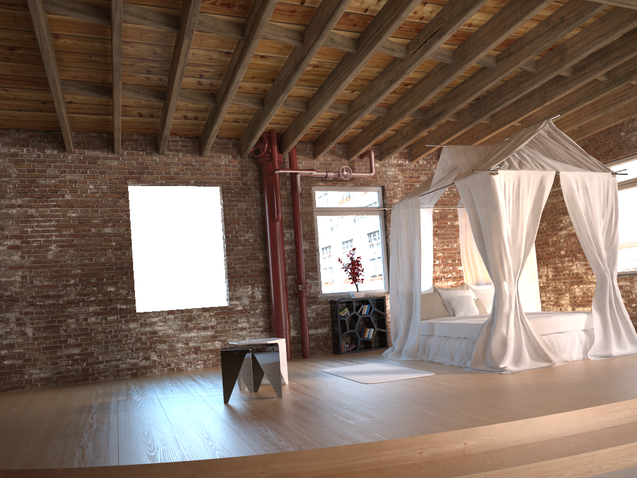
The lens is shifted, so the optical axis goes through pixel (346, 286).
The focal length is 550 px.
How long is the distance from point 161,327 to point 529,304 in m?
5.26

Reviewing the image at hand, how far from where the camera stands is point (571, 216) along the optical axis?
6.18 m

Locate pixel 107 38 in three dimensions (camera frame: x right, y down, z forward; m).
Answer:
(-2.28, -2.35, 5.21)

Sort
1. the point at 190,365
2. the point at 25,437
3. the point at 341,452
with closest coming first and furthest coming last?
the point at 341,452
the point at 25,437
the point at 190,365

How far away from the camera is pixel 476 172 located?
19.4 feet

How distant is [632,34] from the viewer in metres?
6.01

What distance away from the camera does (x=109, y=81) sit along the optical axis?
6.07 meters

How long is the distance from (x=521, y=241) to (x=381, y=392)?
2.25m

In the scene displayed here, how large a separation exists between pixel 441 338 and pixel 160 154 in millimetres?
4674

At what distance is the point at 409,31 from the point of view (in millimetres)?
5603

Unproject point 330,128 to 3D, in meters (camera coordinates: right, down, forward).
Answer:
(-0.24, -2.31, 8.02)

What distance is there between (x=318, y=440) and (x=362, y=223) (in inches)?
235

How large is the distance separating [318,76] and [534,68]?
2.58 metres

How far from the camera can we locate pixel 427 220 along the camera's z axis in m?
7.98

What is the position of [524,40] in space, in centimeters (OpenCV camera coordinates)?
(191, -264, 589)

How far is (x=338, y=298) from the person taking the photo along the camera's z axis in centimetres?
878

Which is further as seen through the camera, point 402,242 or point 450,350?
point 402,242

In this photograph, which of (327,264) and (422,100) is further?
(327,264)

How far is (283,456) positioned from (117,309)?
511 cm

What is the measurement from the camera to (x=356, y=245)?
9.04 metres

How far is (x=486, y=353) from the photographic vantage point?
19.0 feet

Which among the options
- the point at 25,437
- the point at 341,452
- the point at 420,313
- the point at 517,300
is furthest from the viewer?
the point at 420,313
